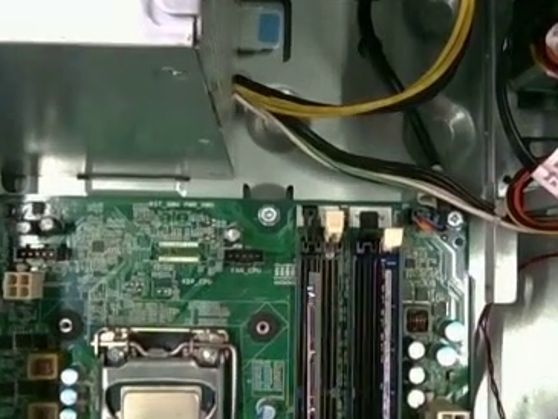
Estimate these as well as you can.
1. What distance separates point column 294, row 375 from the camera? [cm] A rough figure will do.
Estimated at 23 centimeters.
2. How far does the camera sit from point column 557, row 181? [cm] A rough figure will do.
It's roughly 17 centimeters from the lens.
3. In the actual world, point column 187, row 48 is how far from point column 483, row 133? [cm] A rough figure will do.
About 18 centimeters, straight-line.
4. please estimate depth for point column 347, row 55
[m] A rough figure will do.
Roughly 0.25 meters from the viewpoint.
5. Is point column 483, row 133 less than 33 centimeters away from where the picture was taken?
yes
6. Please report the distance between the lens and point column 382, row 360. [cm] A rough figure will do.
22 centimeters, roughly.
